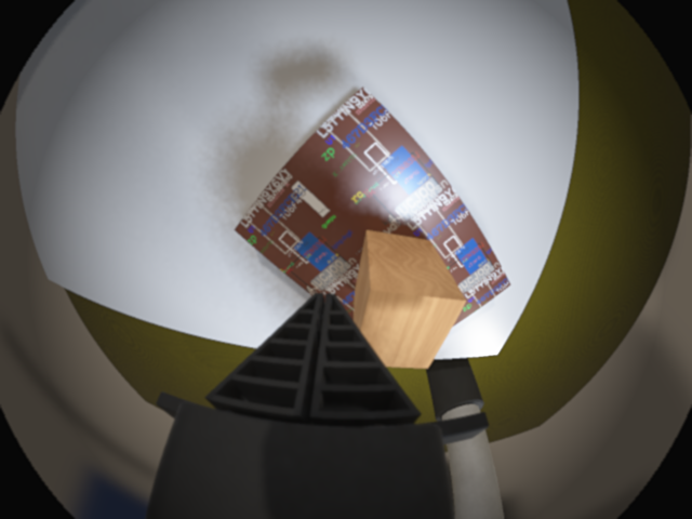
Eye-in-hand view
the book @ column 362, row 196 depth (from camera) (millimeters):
148
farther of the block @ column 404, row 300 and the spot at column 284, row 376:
block @ column 404, row 300
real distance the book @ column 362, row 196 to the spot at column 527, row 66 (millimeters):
188
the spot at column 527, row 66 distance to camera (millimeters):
102
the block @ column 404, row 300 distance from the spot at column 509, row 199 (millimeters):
147
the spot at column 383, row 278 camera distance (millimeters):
108
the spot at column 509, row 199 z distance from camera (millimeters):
162
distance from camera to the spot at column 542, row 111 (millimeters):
119
